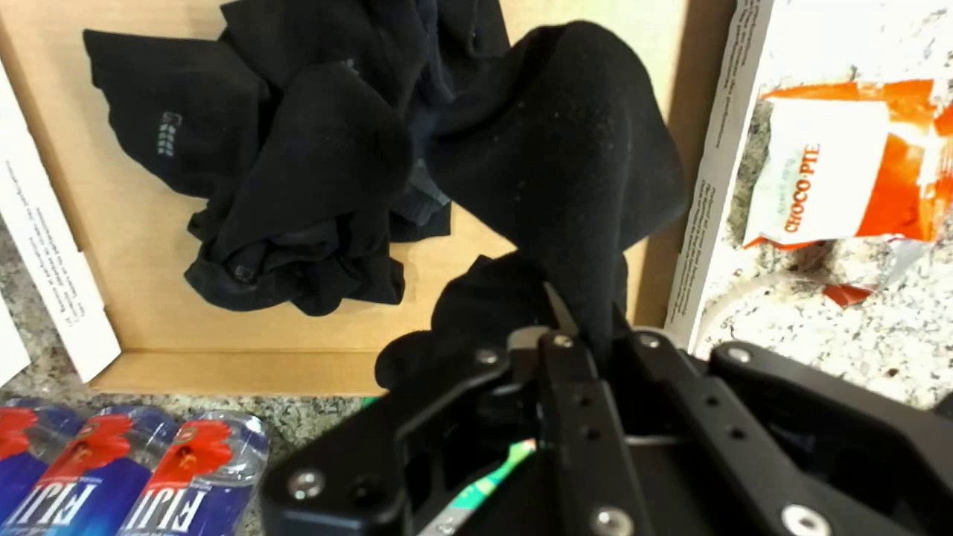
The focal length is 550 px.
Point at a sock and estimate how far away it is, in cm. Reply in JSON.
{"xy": [187, 95], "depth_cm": 26.8}
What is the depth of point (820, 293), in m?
0.375
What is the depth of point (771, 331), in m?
0.391
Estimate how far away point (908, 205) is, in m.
0.284
